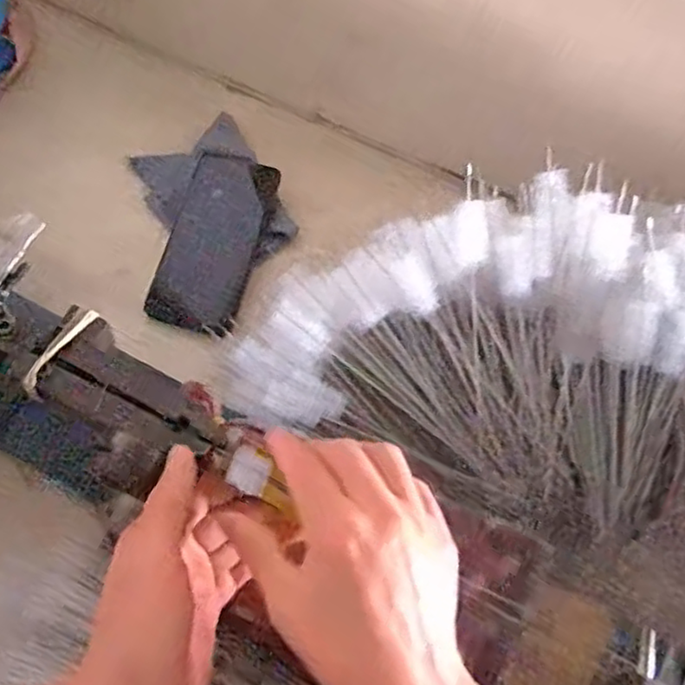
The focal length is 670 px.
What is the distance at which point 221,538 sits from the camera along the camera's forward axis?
1.188 ft

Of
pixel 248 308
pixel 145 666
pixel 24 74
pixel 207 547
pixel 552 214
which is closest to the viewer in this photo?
pixel 145 666

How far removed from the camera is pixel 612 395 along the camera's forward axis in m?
0.487

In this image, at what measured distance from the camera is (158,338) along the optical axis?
1.789 feet

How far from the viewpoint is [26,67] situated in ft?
2.085

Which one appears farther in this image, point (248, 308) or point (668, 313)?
point (248, 308)

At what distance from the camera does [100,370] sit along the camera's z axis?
14.53 inches

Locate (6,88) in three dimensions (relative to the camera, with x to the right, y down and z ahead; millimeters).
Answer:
(-345, -261, 633)

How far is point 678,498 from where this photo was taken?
512 mm

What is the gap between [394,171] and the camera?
68.4 cm

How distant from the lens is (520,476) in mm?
494

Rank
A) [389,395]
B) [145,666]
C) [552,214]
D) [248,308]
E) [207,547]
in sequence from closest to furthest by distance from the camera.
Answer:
[145,666]
[207,547]
[552,214]
[389,395]
[248,308]

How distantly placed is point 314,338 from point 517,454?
16.1 centimetres

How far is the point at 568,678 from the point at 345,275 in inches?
10.94

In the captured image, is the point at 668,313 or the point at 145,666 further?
the point at 668,313

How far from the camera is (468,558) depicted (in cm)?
44.9

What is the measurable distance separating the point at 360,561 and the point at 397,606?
0.083 feet

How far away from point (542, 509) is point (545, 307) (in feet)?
0.462

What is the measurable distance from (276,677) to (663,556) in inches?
10.60

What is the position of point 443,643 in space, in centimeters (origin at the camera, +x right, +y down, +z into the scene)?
(4.1, 12.8, 31.1)

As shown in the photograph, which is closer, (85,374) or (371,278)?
(85,374)

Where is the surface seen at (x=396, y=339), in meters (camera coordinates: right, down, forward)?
(0.034, -0.004, 0.480)

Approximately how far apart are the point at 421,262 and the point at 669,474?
23.3cm
